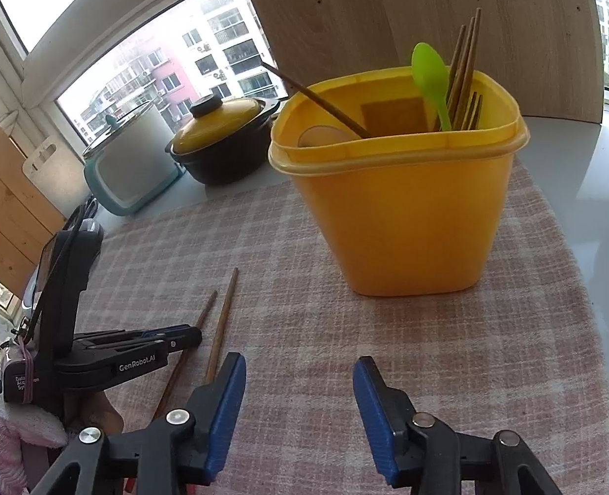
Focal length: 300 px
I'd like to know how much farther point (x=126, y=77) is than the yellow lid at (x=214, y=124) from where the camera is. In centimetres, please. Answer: 13.9 cm
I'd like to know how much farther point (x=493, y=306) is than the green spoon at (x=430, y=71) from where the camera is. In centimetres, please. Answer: 3.5 cm
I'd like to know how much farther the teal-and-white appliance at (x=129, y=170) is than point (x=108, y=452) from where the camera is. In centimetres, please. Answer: 39.5 cm
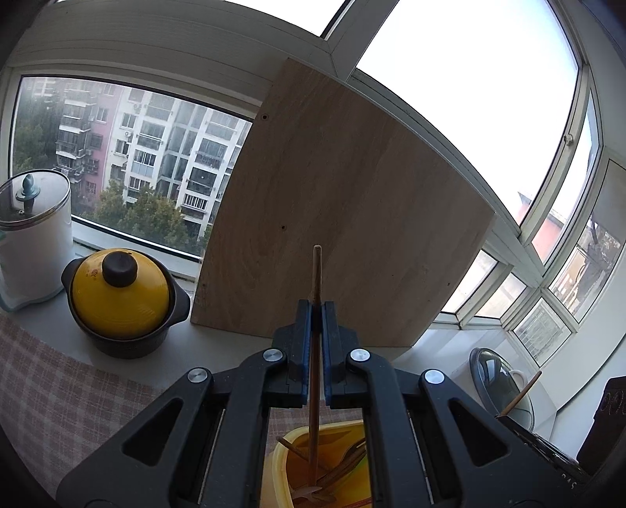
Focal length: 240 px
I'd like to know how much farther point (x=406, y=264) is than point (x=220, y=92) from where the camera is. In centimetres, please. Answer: 17.1 cm
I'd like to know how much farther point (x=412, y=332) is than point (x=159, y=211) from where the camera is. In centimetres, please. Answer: 16.3 cm
